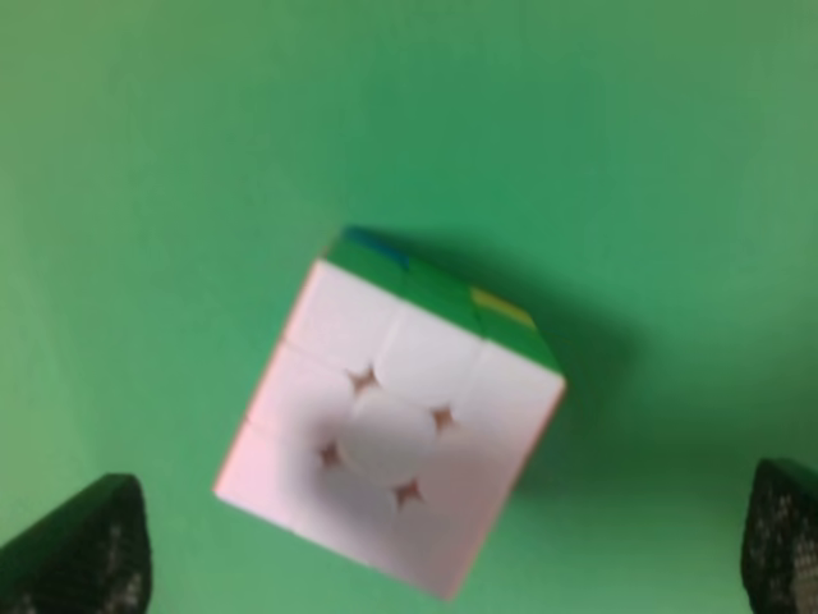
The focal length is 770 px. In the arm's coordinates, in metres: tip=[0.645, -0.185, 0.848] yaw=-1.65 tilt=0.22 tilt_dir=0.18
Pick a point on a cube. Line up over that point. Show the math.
Cube: pixel (391, 424)
Going straight down, the gripper lands at: (439, 430)
Offset right in the image ~ -0.009 m
Offset up in the image ~ 0.001 m
Image right, in the arm's axes = (cos(yaw), sin(yaw)) = (cos(-1.65), sin(-1.65)) = (-0.079, -0.997)
Image up, in the arm's axes = (-sin(yaw), cos(yaw)) = (0.997, -0.079)
Move = offset right * image right + offset up * image up = -0.009 * (-0.079, -0.997) + 0.001 * (0.997, -0.079) = (0.002, 0.009) m
Goal = tip + move = (0.645, -0.185) + (0.002, 0.009) = (0.647, -0.176) m
Distance to move = sqrt(0.002**2 + 0.009**2) = 0.009 m
Lined up before moving (within 0.02 m)? 0.009 < 0.02, so yes
